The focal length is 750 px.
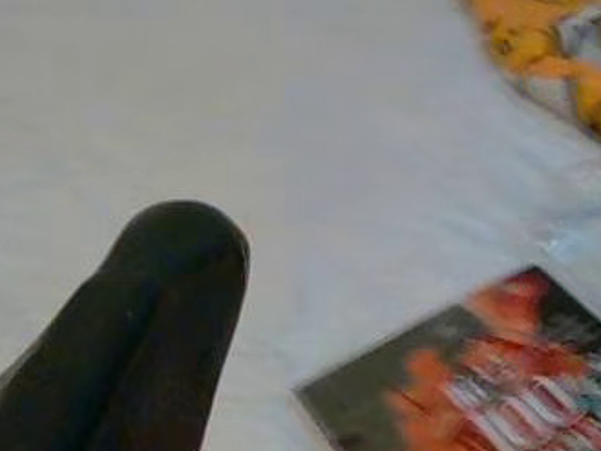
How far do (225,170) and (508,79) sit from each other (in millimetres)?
263

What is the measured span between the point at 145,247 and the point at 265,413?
9.65 inches

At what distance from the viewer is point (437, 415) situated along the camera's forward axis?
312 millimetres

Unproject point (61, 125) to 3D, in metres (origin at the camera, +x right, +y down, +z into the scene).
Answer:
(-0.160, -0.069, 0.532)

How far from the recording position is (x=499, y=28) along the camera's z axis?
26.11 inches

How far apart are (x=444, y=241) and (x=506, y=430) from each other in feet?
0.453

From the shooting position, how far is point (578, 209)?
446mm

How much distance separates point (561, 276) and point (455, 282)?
0.192 ft

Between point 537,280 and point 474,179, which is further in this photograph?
point 474,179

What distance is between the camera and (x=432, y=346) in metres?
0.340

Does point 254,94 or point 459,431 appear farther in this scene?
point 254,94

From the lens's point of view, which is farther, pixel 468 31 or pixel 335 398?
pixel 468 31

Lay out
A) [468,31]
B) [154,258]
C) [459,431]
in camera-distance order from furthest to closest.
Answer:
[468,31], [459,431], [154,258]

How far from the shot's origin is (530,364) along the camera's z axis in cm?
32.7

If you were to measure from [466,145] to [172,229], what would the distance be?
1.452 feet

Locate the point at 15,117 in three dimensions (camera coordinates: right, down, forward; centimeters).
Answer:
(-19.2, -7.4, 53.8)

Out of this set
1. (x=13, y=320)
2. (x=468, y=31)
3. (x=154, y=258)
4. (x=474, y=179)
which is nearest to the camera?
(x=154, y=258)

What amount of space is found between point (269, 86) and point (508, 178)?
0.681ft

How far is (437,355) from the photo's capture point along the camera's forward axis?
13.24 inches

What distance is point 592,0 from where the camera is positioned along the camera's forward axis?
743mm

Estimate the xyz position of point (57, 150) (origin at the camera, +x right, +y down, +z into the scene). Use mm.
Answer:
(-154, -49, 504)

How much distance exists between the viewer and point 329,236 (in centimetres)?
42.3

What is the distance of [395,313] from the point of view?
369 millimetres
